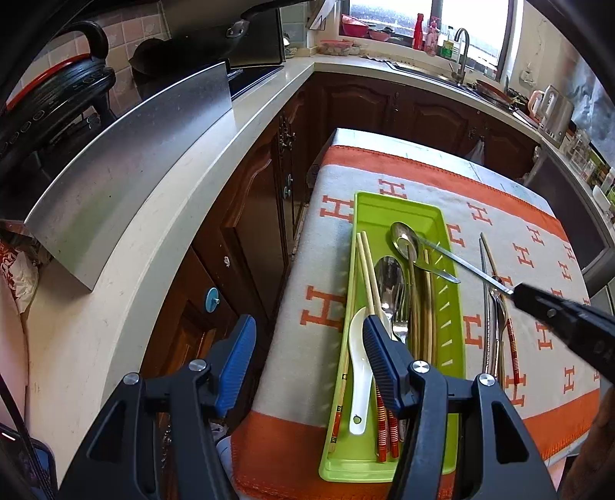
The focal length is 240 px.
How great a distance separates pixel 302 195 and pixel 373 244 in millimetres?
695

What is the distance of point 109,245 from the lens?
0.159m

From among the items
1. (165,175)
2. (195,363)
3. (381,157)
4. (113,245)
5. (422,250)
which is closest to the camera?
(195,363)

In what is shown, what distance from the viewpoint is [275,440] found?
0.549 ft

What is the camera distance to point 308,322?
0.234 m

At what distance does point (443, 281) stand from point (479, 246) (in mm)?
139

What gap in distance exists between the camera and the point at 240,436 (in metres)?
0.169

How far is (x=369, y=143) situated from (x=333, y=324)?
1.297 feet

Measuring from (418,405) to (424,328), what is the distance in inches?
7.46

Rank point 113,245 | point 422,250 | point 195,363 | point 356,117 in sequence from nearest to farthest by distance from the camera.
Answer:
point 195,363 < point 113,245 < point 422,250 < point 356,117

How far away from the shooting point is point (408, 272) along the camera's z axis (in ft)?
0.866

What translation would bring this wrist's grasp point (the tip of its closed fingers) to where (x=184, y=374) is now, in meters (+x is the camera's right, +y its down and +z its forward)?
(-0.043, 0.006, -0.061)

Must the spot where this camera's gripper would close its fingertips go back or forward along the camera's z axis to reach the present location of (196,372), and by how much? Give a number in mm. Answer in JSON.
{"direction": "back", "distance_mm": 59}

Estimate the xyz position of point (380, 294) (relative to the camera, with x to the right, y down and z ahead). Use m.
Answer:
(0.076, 0.034, 0.231)

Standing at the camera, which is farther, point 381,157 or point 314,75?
point 314,75

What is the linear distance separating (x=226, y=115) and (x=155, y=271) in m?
0.279

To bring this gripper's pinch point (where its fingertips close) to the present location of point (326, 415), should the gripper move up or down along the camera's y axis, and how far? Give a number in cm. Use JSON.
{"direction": "down", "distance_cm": 10.7}

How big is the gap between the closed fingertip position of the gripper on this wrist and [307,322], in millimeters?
107

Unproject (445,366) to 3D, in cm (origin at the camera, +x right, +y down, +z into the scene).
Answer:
(13.6, 10.3, 18.5)

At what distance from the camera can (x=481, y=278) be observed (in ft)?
0.863

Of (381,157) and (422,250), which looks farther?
(381,157)

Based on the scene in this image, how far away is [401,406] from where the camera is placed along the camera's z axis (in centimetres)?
6.3

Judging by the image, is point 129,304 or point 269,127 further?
point 269,127

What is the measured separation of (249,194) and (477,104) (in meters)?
0.954

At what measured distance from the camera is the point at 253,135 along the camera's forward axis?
0.314 metres

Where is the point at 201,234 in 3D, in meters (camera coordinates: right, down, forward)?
(-0.127, -0.032, 0.266)

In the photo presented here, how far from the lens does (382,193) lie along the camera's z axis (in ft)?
1.140
